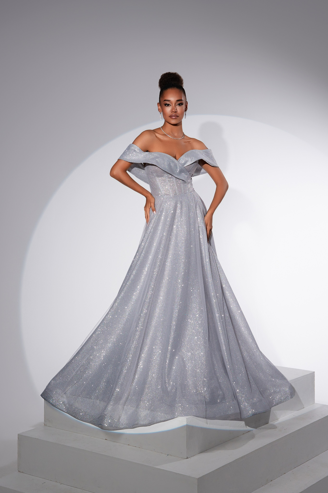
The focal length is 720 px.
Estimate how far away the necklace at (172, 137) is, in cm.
397.0
